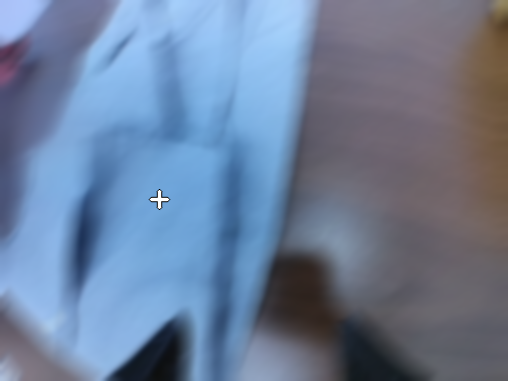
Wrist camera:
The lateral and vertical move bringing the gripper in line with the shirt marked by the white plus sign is 67 mm left and 12 mm up.
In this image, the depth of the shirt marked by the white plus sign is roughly 171 mm.
